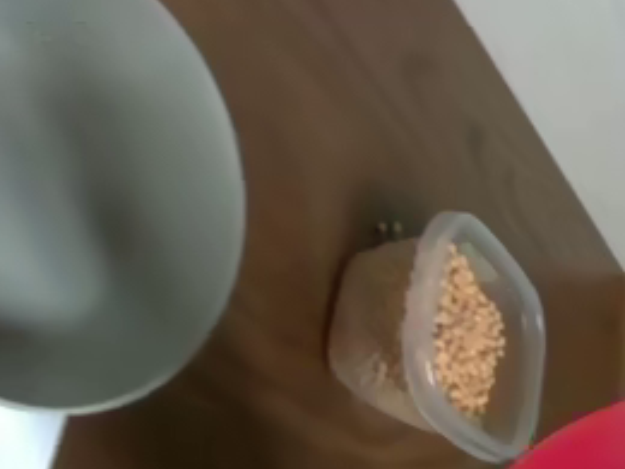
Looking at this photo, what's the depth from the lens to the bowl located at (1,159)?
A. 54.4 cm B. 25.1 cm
B
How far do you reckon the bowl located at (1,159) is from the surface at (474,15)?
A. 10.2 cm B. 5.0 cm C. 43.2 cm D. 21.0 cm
C
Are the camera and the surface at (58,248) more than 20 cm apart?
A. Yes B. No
A
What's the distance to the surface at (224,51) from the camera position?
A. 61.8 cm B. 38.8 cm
B
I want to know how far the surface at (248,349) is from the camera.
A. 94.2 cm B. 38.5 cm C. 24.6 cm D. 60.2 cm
B
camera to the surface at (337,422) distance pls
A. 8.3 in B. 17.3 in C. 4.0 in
B
